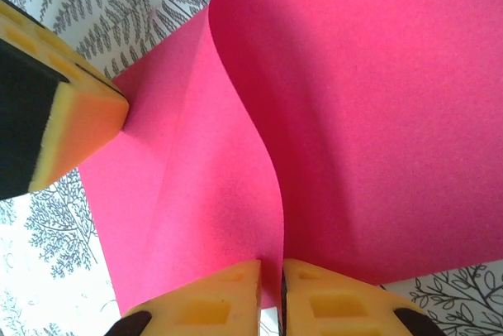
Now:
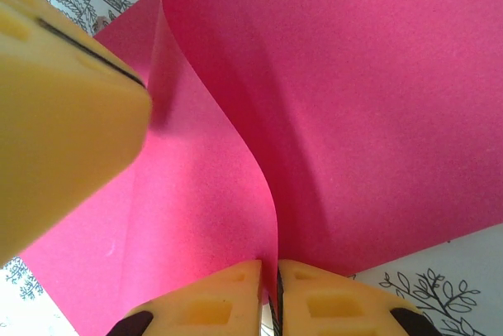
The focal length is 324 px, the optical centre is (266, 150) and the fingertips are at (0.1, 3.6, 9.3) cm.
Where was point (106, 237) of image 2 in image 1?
[140, 212]
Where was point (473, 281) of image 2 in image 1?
out of view
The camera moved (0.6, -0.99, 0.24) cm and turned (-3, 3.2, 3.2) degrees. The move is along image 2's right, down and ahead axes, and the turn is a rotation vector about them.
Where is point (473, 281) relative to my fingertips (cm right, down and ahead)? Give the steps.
In image 1: out of view, so can't triangulate
Estimated depth ≈ 7.4 cm
Right of the camera = (x - centre x) × depth / focal length = (473 - 266) × 7.4 / 324 = 4.7 cm
Down from the camera = (y - centre y) × depth / focal length = (281 - 150) × 7.4 / 324 = 3.0 cm
From the fingertips = (right, down, depth) - fingertips = (4.7, 3.0, 7.4) - (0.1, 3.6, 9.3) = (4.6, -0.6, -1.9) cm
Would closing now pinch that exact spot? maybe
